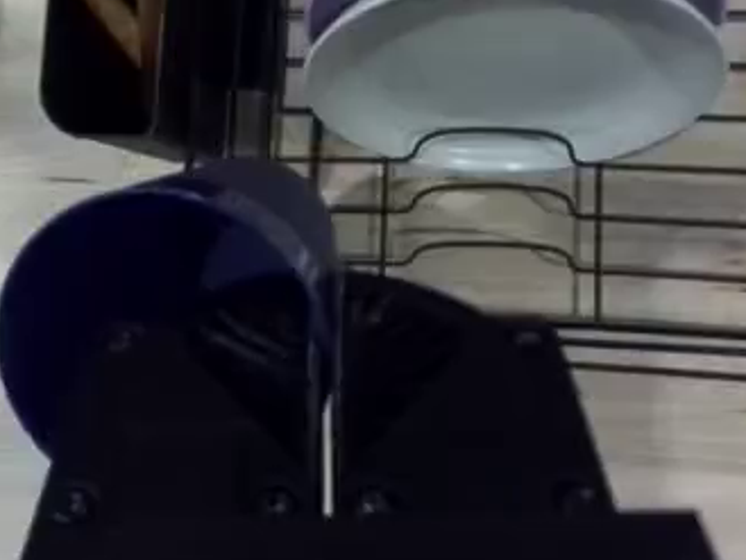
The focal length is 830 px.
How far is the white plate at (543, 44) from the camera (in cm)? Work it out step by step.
Real size ≈ 16.9 cm
Opposite edges: (307, 64), (726, 64)
Size in pixels = 726 − 307 = 419 px
Depth = focal length × real size / size in pixels = 830 × 16.9 / 419 = 33.5 cm
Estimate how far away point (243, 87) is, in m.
0.435
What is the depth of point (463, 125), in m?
0.421
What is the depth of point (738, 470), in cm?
42.0
